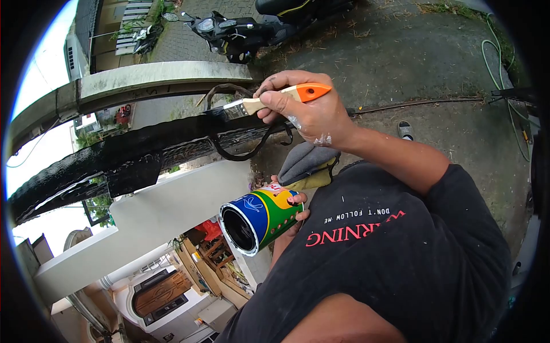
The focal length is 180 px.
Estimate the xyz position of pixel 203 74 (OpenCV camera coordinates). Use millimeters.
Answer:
(-617, -853, 1226)

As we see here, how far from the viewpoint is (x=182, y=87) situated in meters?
1.20

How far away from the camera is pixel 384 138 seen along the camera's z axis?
0.643 ft

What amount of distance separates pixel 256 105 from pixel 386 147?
0.18m

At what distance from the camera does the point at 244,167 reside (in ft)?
5.62

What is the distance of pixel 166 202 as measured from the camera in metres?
1.22

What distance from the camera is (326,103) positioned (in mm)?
170

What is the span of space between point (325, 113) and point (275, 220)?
0.593 ft

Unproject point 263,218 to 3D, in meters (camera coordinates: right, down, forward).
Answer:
(-0.019, 0.067, 0.264)

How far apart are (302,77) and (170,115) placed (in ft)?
16.13

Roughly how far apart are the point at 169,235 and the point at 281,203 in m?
1.46

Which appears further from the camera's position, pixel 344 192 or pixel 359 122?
pixel 359 122

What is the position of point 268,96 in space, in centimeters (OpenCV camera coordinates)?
(-0.8, -8.6, 17.8)

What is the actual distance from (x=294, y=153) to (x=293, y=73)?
211 millimetres

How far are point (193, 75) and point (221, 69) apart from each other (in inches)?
12.25

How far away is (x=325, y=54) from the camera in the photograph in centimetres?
131.3

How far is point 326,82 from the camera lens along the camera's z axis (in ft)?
0.55

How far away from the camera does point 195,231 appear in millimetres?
2127

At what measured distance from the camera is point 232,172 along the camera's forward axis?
64.78 inches
